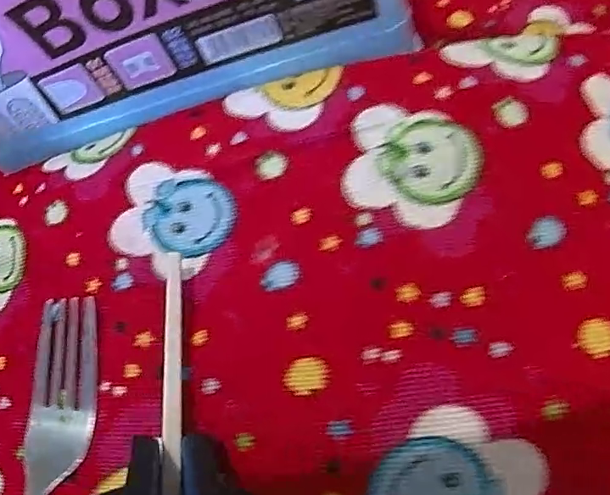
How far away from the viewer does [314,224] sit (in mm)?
148

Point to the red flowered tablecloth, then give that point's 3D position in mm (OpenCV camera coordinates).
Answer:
(546, 323), at (60, 16, 116)

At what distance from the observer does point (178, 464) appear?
0.367 feet

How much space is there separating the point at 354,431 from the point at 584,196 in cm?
8.8

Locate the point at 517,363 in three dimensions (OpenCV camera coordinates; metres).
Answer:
(0.051, 0.025, 0.113)

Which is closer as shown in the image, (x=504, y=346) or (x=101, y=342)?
(x=504, y=346)

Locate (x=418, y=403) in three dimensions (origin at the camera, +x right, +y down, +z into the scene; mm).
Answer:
(27, 35, 115)

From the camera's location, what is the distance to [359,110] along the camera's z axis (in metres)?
0.156

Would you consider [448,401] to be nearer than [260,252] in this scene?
Yes

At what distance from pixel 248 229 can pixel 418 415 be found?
7.2 cm

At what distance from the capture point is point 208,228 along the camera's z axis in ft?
0.509

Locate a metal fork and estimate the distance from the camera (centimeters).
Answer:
(58, 408), 13.3 centimeters

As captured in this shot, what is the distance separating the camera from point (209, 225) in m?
0.155

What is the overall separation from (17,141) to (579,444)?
0.217m

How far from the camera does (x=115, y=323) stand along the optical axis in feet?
0.469

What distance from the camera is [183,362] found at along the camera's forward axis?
134 mm

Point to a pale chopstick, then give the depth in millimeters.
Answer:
(173,357), 132 millimeters

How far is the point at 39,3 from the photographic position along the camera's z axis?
13.5cm

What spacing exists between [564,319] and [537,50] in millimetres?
87
